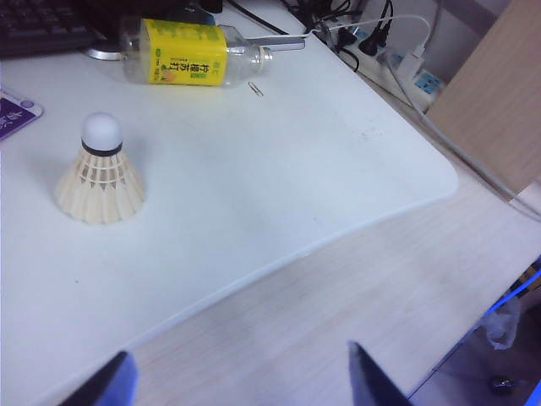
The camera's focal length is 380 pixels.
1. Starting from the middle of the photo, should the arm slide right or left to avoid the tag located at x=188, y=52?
Right
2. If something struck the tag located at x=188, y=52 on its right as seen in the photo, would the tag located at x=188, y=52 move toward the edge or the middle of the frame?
The edge
